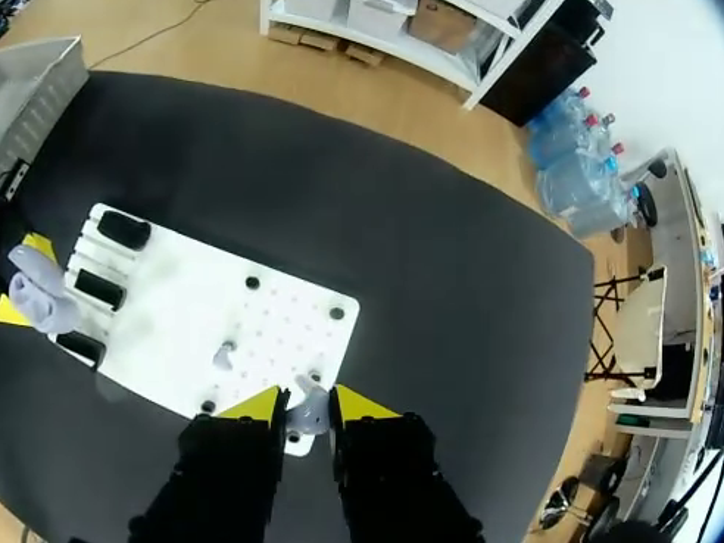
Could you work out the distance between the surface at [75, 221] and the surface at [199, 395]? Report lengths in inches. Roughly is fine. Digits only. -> 9
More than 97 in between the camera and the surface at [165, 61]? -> No.
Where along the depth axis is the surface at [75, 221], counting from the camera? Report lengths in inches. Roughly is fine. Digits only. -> 9
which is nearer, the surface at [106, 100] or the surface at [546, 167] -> surface at [106, 100]
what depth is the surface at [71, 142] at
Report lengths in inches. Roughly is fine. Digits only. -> 9
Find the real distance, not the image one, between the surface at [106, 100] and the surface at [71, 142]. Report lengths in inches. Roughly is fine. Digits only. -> 3
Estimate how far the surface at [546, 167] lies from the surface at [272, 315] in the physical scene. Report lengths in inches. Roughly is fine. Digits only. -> 65
